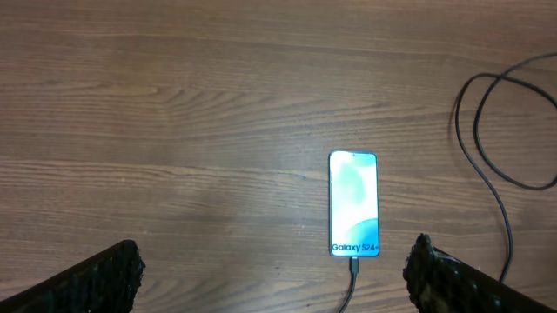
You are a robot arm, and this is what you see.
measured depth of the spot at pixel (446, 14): 20.3 in.
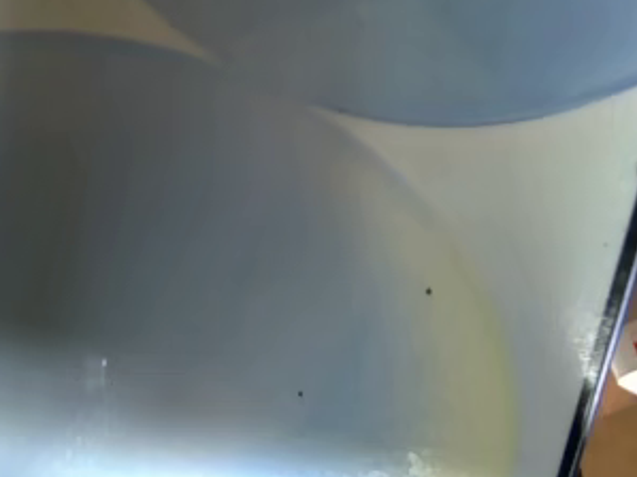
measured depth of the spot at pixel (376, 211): 2.9 in.
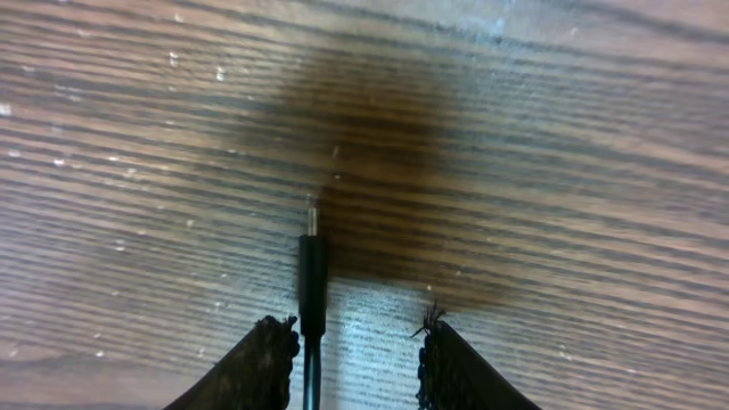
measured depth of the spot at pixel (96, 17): 3.7 in.
